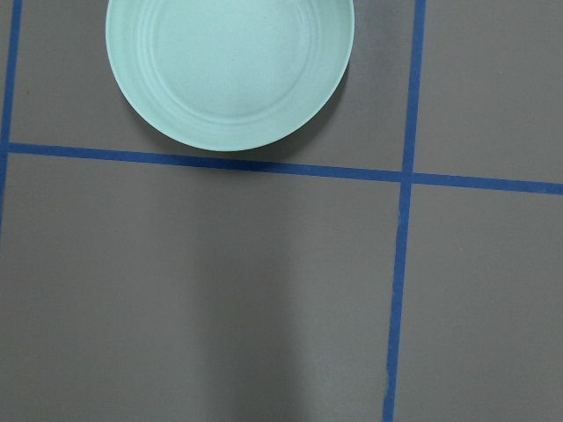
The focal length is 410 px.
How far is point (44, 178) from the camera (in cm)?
41.4
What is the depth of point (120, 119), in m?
0.408
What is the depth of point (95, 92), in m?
0.411
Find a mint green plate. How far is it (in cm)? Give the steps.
Location: (227, 75)
Edge pixels: (115, 75), (341, 75)
Apparent span = 341 - 115 = 226 px
True span ≈ 20.9 cm
Depth = focal length * true span / apparent span = 410 * 20.9 / 226 = 37.9 cm
